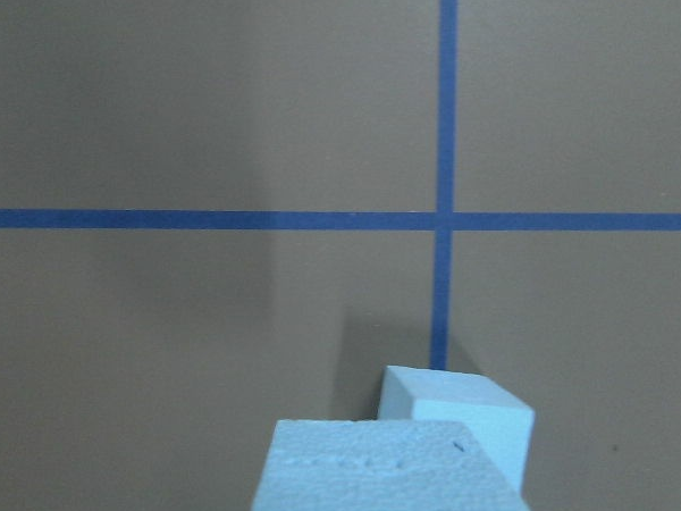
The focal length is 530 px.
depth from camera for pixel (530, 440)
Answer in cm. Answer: 31.1
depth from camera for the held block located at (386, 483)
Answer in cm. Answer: 11.6
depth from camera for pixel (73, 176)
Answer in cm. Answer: 27.3
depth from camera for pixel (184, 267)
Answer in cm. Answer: 28.3
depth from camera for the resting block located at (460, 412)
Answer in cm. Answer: 23.8
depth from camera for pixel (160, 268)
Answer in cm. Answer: 28.1
